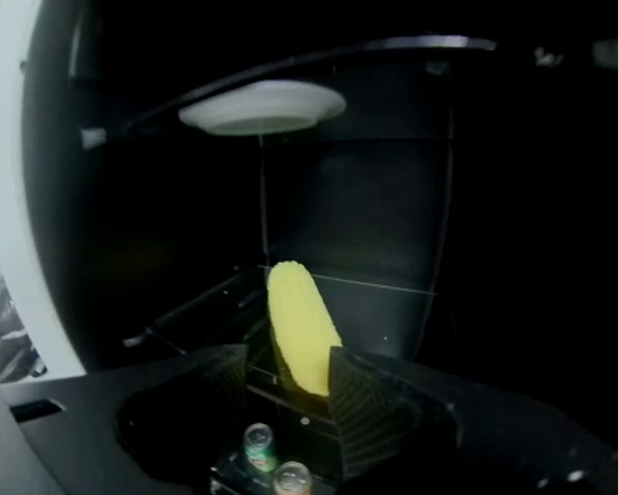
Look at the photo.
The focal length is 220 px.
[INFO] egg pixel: no egg in view
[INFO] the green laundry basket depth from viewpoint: not in the image
